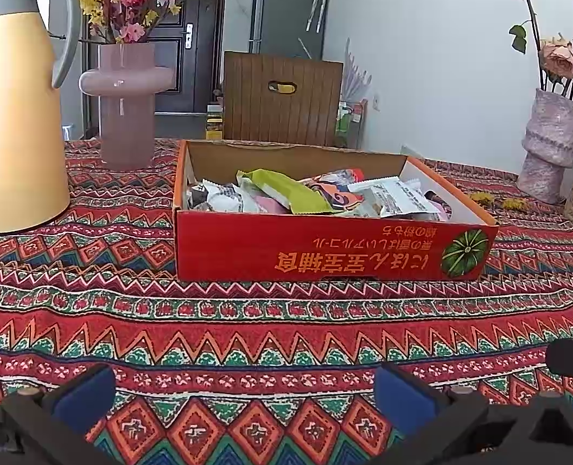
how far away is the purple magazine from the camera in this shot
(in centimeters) I don't see any purple magazine in this image.
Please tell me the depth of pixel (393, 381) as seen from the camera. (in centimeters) 12.2 centimeters.
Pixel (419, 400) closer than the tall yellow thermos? Yes.
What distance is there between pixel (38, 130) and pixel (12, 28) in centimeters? 12.1 centimeters.
